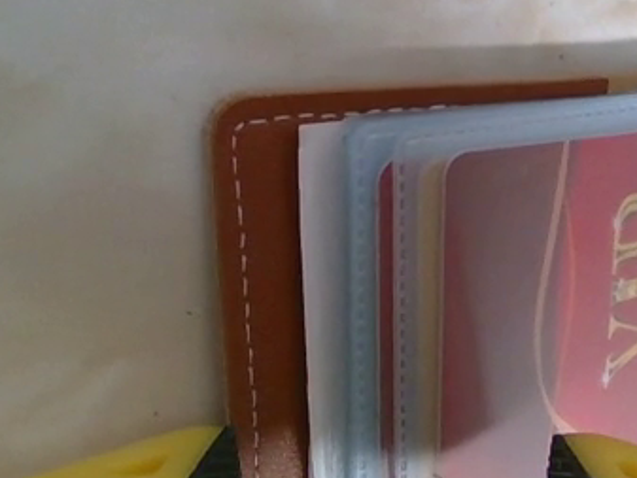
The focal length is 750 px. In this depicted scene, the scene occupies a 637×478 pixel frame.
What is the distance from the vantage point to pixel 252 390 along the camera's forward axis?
9.6cm

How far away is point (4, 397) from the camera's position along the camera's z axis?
8.9 cm

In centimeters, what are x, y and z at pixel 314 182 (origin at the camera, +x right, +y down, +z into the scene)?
(0.0, -0.7, 8.8)

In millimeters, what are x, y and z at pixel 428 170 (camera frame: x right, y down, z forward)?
(13, -8, 89)

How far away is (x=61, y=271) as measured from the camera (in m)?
0.087

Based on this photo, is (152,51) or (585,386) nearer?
(152,51)

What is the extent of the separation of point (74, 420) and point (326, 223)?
0.038 meters

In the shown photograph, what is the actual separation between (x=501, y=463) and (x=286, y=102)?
58 millimetres

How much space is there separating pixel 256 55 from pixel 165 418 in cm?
4.7

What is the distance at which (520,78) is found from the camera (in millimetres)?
104

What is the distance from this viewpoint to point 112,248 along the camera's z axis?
88mm

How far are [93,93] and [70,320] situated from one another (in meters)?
0.026

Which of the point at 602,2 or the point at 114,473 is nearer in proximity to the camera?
the point at 114,473

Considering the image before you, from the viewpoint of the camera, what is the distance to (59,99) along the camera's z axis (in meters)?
0.082

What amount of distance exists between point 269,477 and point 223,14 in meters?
0.059

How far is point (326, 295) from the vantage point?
0.092 metres

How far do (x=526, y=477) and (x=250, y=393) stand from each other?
43mm

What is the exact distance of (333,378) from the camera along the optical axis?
0.312 feet

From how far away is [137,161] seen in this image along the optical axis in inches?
3.42

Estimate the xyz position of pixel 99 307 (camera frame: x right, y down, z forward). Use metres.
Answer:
(-0.025, 0.008, 0.090)
